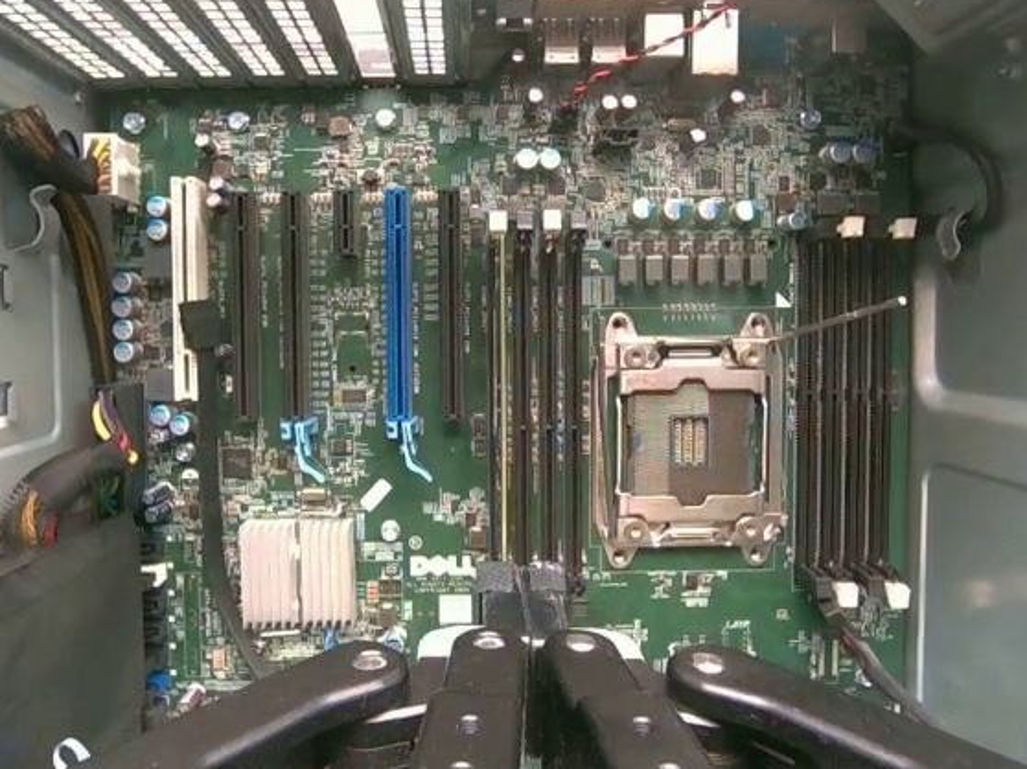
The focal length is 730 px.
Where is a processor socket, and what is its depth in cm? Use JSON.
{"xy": [689, 425], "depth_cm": 29.0}
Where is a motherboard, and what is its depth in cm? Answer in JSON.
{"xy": [510, 300], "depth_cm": 28.9}
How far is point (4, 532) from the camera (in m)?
0.22
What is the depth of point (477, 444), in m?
0.29
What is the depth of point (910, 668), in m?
0.29
